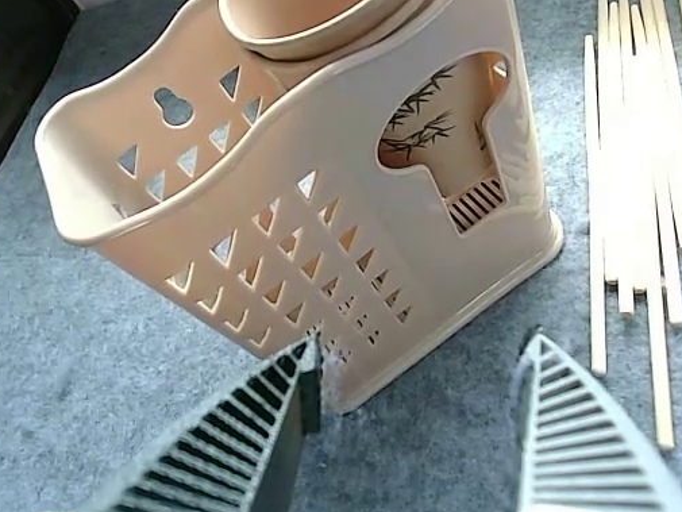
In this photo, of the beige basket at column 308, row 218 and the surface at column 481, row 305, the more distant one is the surface at column 481, row 305.
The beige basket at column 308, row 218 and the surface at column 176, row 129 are 7 centimeters apart.
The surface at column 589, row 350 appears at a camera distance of 25 centimeters.
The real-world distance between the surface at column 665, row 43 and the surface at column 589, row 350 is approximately 16 centimeters.
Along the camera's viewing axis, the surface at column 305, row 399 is 12 centimeters out.
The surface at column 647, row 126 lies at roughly 29 centimeters from the camera.
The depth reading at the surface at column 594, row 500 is 8 centimeters.
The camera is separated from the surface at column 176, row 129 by 23 centimeters.
